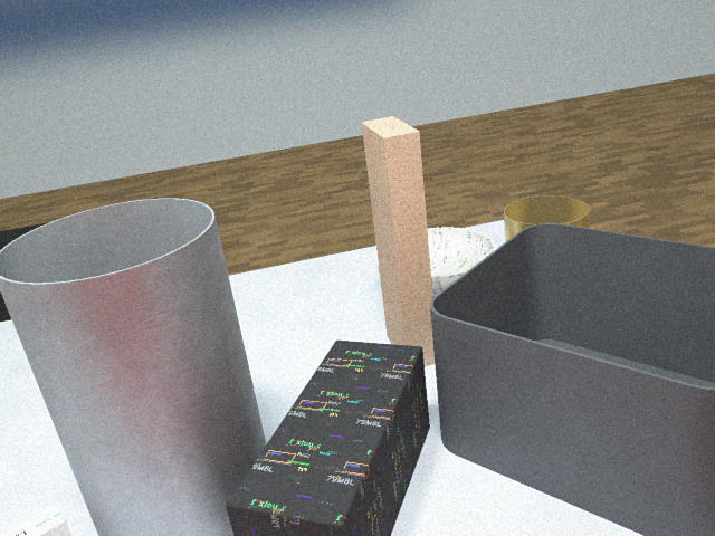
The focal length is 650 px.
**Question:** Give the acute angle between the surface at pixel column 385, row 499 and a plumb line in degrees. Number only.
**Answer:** 0

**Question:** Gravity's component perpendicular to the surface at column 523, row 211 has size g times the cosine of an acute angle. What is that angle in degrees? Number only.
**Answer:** 89

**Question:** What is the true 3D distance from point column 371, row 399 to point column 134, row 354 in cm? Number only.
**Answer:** 16.5

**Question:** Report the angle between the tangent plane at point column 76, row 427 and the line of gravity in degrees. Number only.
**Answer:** 0

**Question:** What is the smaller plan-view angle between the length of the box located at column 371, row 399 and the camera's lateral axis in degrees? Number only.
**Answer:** 71

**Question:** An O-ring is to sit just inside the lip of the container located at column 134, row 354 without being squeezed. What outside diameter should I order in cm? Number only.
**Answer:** 12.4

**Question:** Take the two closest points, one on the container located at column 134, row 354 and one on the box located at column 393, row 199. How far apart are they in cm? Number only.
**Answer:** 16.3

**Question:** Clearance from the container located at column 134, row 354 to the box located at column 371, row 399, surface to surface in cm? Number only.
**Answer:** 1.6

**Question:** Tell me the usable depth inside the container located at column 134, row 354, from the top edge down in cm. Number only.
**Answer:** 21.7

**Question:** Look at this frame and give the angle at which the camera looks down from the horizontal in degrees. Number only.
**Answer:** 25

